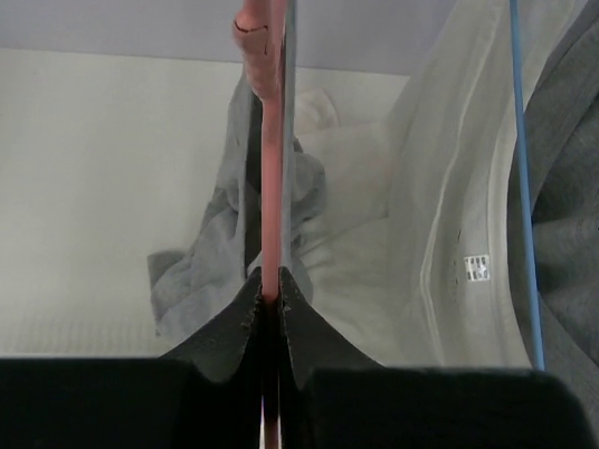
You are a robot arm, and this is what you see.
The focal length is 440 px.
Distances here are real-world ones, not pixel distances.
Q: What distance is there between point x=503, y=267 and point x=83, y=316?
A: roughly 41.9 centimeters
Q: Need depth of point x=163, y=346 from the camera.
A: It's roughly 46.9 centimeters from the lens.
Q: Looking at this photo, what's the depth of point x=593, y=151?
A: The depth is 23.8 centimeters.
Q: Give me the range from the camera to point x=83, y=316.
A: Looks like 47.1 centimeters.
Q: From point x=593, y=151, how far is point x=163, y=346?
A: They're about 41.8 centimeters apart.
Q: Depth to point x=387, y=273, please.
A: 47.7 centimeters.
